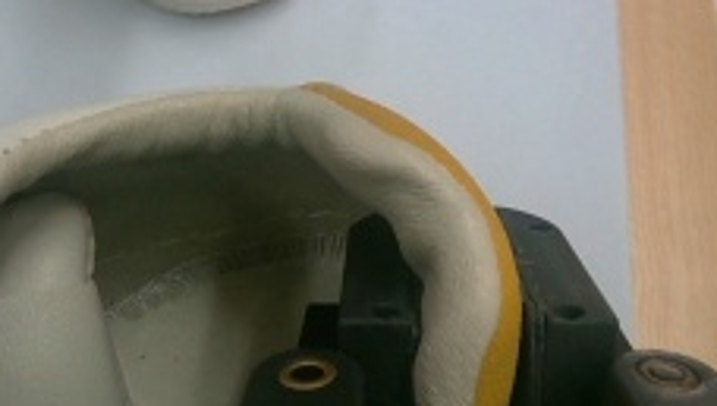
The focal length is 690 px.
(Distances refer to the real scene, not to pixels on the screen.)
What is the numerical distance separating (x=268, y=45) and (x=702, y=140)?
13.1 cm

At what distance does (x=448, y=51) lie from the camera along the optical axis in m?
0.188

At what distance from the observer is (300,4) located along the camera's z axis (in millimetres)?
192

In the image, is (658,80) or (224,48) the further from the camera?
(658,80)

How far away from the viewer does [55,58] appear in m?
0.181

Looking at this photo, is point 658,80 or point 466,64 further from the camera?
point 658,80

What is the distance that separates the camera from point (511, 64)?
188 millimetres

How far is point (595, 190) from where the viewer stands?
173 mm

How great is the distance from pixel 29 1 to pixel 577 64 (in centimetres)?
14.9

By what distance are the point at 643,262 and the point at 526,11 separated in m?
0.078

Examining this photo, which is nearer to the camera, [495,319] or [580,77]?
[495,319]

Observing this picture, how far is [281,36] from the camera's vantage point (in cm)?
18.7

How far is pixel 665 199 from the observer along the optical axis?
194 millimetres

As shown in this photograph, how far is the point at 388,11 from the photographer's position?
0.193m

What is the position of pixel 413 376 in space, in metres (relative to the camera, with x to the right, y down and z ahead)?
(0.006, 0.019, 0.075)

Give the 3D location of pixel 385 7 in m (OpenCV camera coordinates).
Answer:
(0.008, -0.054, 0.193)

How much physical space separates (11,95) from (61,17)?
1.03 inches

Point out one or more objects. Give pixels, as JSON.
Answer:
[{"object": "shoe", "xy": [187, 278]}]
